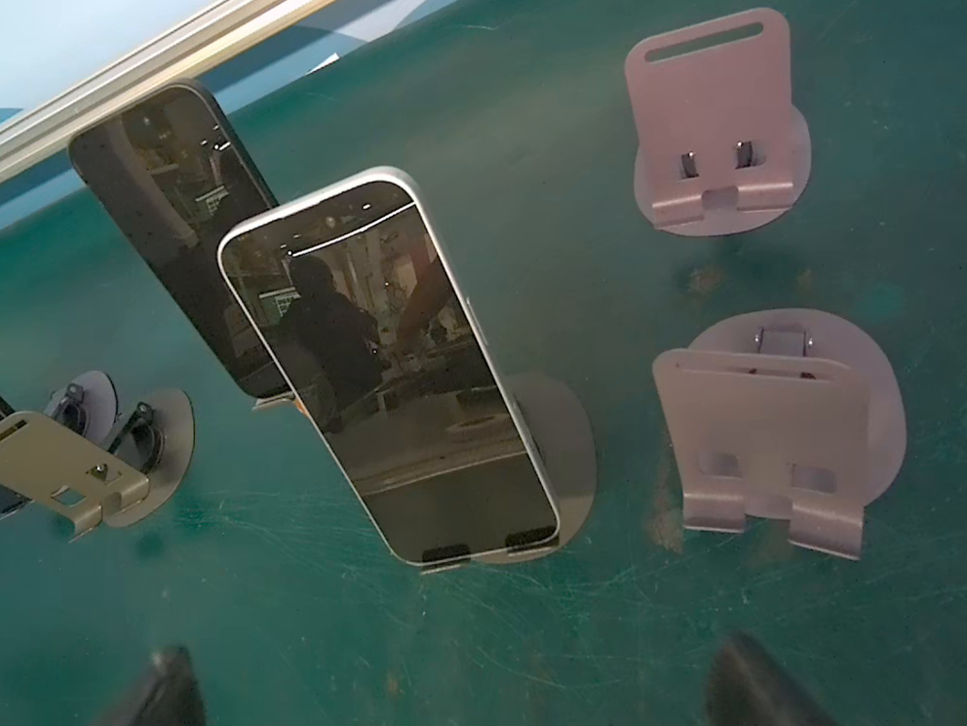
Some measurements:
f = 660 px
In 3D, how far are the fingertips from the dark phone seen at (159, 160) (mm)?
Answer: Around 236 millimetres.
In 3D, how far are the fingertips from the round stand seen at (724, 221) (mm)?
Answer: Around 262 millimetres.
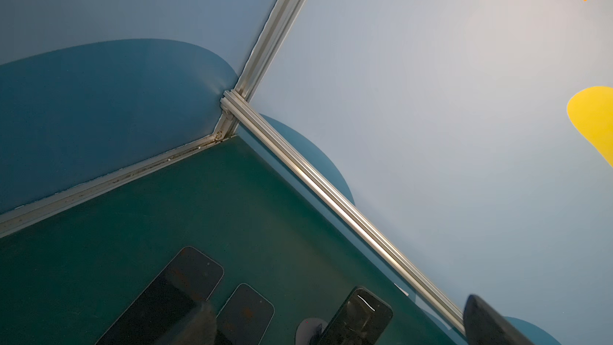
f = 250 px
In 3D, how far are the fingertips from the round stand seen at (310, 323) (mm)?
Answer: Around 392 millimetres.
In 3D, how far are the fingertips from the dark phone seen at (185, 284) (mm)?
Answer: Around 342 millimetres.
